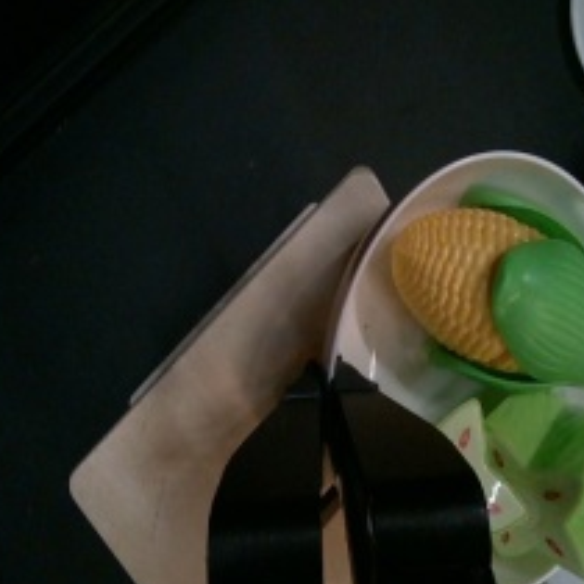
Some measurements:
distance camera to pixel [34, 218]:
27.2 centimetres
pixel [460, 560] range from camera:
7.0 centimetres
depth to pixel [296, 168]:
28.6 centimetres
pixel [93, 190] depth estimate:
27.4 centimetres
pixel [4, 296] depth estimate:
27.3 centimetres
